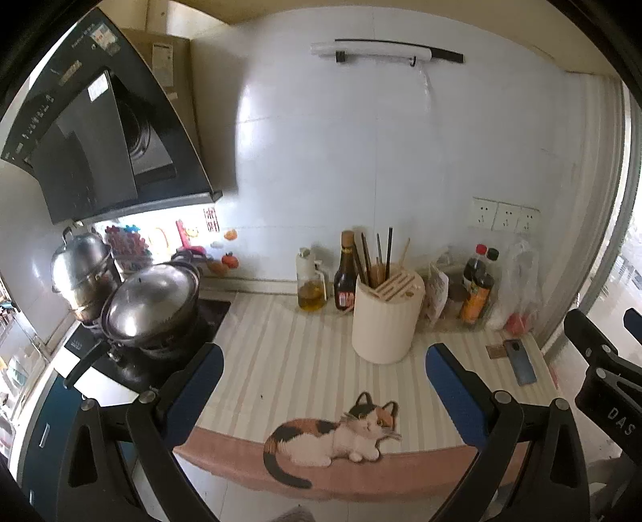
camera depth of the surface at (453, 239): 0.610 meters.
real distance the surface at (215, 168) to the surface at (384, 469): 0.799 meters.
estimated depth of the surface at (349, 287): 0.656 meters.
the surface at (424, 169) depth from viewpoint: 0.511 meters.
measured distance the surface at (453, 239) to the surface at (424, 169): 0.218 meters.
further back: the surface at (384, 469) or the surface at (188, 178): The surface at (188, 178).
